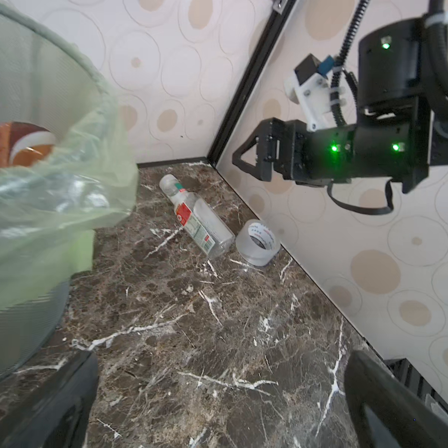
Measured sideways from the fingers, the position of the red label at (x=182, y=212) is 7.3 cm to the left.
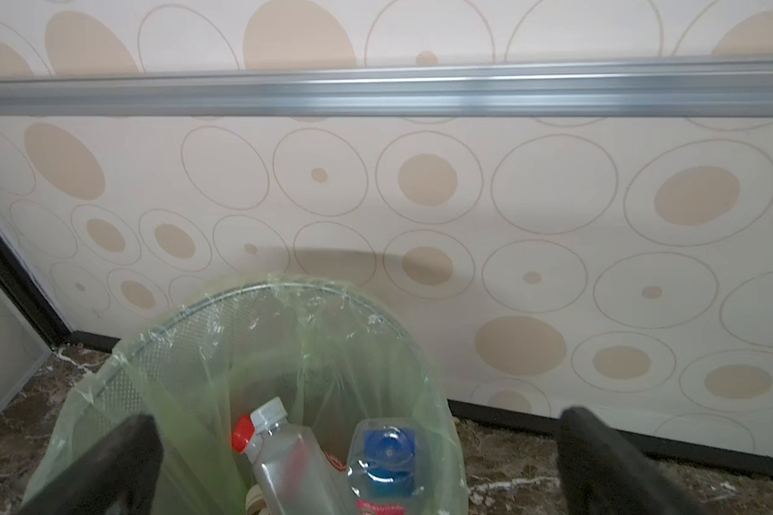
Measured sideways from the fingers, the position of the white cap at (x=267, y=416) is 8.0 cm to the left.
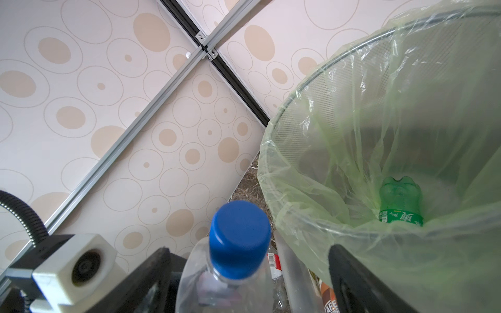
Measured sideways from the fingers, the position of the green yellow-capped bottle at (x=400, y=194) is 27.1 cm to the right.
